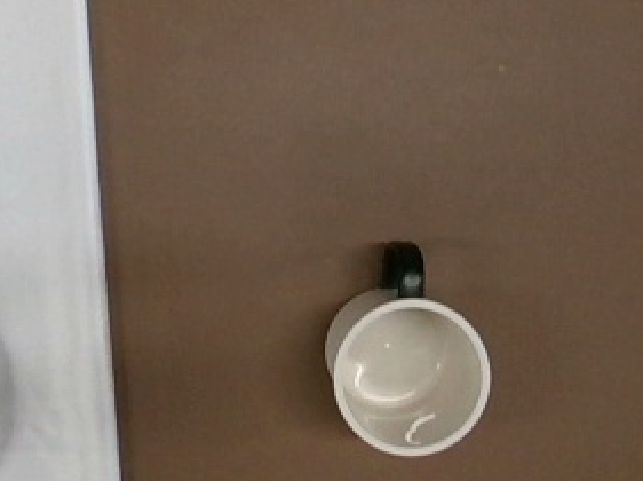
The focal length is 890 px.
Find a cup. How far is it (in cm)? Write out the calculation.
Pixel: (406, 358)
Opposite edges: (355, 295), (455, 440)
Apparent span = sqrt((455 - 355)^2 + (440 - 295)^2) = 176 px
Real span ≈ 11.2 cm
Distance = focal length * real span / apparent span = 890 * 11.2 / 176 = 56.6 cm
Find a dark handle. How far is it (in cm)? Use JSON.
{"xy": [401, 255], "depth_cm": 58.7}
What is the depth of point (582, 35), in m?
0.608
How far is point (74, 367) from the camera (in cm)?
62.7
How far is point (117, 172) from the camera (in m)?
0.621
